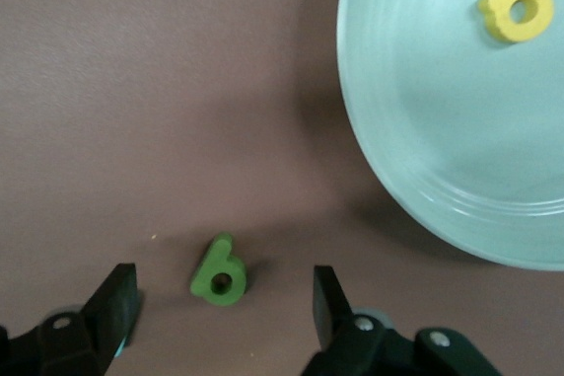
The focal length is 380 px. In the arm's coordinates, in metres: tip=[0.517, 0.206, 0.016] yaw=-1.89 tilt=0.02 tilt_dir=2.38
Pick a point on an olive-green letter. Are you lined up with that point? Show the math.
Olive-green letter: pixel (220, 270)
Where the gripper would land: (230, 264)
Offset right in the picture ≈ -0.005 m
Offset up in the picture ≈ -0.004 m
Picture right, in the arm's axes = (cos(yaw), sin(yaw)) = (cos(-1.89), sin(-1.89)) = (-0.314, -0.949)
Picture up, in the arm's axes = (-sin(yaw), cos(yaw)) = (0.949, -0.314)
Move = offset right × picture right + offset up × picture up = -0.005 × (-0.314, -0.949) + (-0.004) × (0.949, -0.314) = (-0.002, 0.006) m
Goal = tip + move = (0.517, 0.206) + (-0.002, 0.006) = (0.515, 0.212) m
Length of the move = √((-0.002)² + 0.006²) = 0.006 m
Lined up (within 0.02 m)? 0.006 < 0.02, so yes
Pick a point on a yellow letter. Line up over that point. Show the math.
Yellow letter: pixel (515, 5)
Where the gripper would land: (230, 264)
Offset right in the picture ≈ 0.123 m
Offset up in the picture ≈ 0.114 m
Picture right, in the arm's axes = (cos(yaw), sin(yaw)) = (cos(-1.89), sin(-1.89)) = (-0.314, -0.949)
Picture up, in the arm's axes = (-sin(yaw), cos(yaw)) = (0.949, -0.314)
Move = offset right × picture right + offset up × picture up = 0.123 × (-0.314, -0.949) + 0.114 × (0.949, -0.314) = (0.070, -0.153) m
Goal = tip + move = (0.517, 0.206) + (0.070, -0.153) = (0.587, 0.053) m
Length of the move = √(0.070² + (-0.153)²) = 0.168 m
Lined up to begin with (within 0.02 m)? 0.168 ≥ 0.02, so no
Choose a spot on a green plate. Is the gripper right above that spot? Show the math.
Green plate: pixel (427, 101)
Where the gripper would land: (230, 264)
Offset right in the picture ≈ 0.089 m
Offset up in the picture ≈ 0.075 m
Picture right, in the arm's axes = (cos(yaw), sin(yaw)) = (cos(-1.89), sin(-1.89)) = (-0.314, -0.949)
Picture up, in the arm's axes = (-sin(yaw), cos(yaw)) = (0.949, -0.314)
Move = offset right × picture right + offset up × picture up = 0.089 × (-0.314, -0.949) + 0.075 × (0.949, -0.314) = (0.043, -0.108) m
Goal = tip + move = (0.517, 0.206) + (0.043, -0.108) = (0.560, 0.098) m
Length of the move = √(0.043² + (-0.108)²) = 0.116 m
Lined up (within 0.02 m)? 0.116 ≥ 0.02, so no
